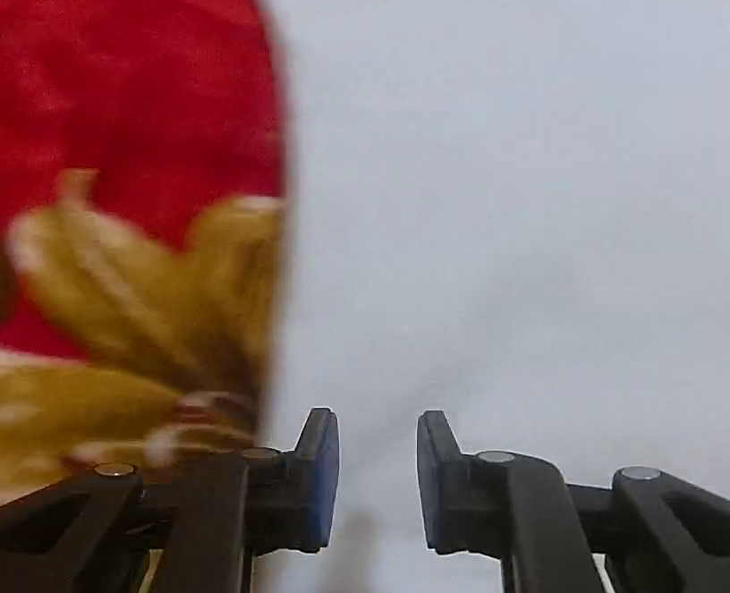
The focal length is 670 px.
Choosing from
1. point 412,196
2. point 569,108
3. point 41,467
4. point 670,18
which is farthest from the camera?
point 670,18

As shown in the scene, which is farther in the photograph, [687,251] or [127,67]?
[687,251]

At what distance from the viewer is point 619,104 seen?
0.302m

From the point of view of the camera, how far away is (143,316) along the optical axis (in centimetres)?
18.3

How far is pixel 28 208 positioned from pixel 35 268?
0.072 ft

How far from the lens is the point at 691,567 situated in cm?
6.6

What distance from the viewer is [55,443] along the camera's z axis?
159 millimetres

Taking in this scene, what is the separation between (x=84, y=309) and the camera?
17.9 cm

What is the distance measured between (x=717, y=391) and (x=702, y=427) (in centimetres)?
2.0

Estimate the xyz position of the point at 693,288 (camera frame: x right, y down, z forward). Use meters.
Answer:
(0.136, -0.002, 0.253)

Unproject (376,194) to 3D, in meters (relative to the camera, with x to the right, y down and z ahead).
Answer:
(0.004, -0.035, 0.227)

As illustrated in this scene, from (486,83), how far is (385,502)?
0.186m

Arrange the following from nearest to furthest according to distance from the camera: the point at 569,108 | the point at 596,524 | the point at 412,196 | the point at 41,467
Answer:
1. the point at 596,524
2. the point at 41,467
3. the point at 412,196
4. the point at 569,108

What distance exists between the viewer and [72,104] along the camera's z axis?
210 mm

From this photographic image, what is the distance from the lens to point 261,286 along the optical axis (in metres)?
0.199

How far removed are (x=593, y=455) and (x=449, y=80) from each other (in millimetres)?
163

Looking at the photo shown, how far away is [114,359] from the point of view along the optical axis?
0.575 ft

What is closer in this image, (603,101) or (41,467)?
(41,467)

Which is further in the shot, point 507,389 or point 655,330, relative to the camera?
point 655,330

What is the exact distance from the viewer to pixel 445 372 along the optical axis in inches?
7.79

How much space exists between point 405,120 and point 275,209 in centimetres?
6.9

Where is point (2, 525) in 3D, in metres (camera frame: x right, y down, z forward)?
(-0.048, 0.031, 0.076)

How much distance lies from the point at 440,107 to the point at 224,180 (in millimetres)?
97
